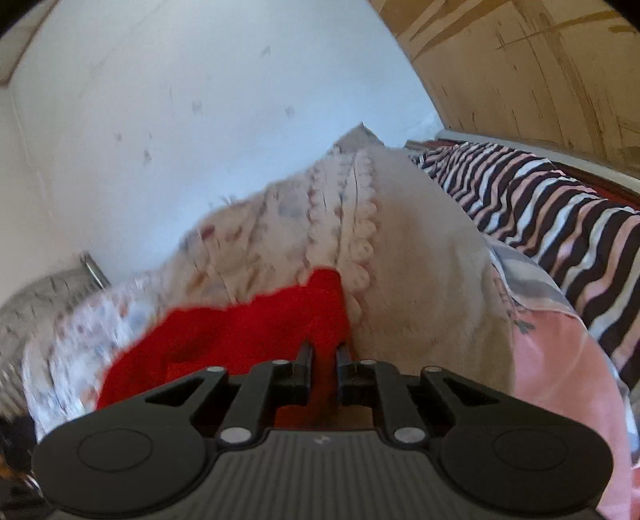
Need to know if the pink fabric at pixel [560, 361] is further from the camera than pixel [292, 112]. nope
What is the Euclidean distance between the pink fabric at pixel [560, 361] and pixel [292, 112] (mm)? 1382 mm
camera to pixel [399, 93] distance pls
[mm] 1130 mm
